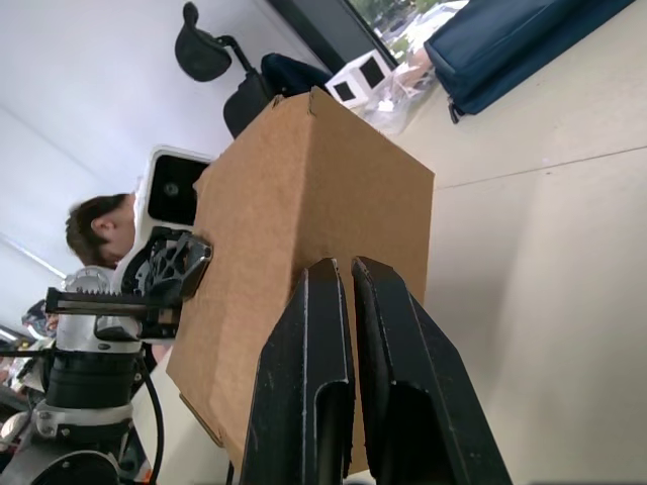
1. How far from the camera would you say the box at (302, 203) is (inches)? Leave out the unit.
4.2
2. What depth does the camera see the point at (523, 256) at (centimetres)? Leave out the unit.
24.5
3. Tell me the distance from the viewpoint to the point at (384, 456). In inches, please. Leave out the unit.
2.5
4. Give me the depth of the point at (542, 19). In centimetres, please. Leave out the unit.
35.9
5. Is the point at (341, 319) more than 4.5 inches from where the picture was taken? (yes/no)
no
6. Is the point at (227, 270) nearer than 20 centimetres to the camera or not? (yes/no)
yes
